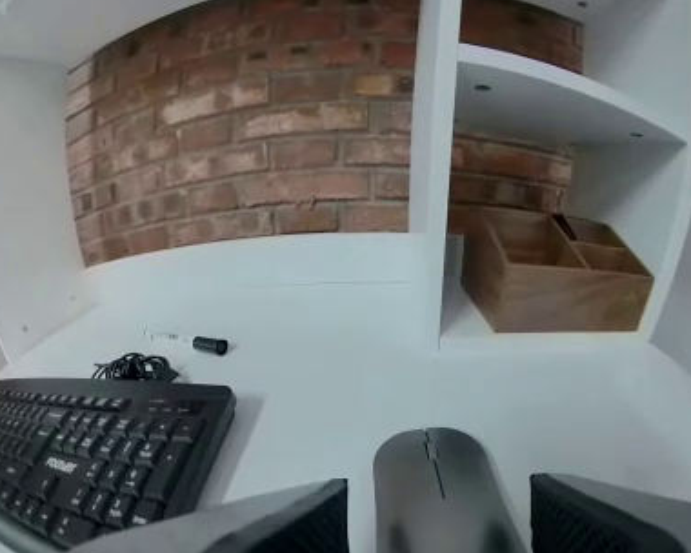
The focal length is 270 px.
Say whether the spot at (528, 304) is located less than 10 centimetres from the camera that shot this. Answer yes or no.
No
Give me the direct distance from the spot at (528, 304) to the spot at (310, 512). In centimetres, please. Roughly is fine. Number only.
25
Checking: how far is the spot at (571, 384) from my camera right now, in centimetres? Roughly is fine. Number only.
16
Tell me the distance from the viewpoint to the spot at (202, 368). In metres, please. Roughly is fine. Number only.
0.26
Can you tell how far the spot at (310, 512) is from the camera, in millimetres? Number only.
56
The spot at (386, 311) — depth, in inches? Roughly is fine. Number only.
13
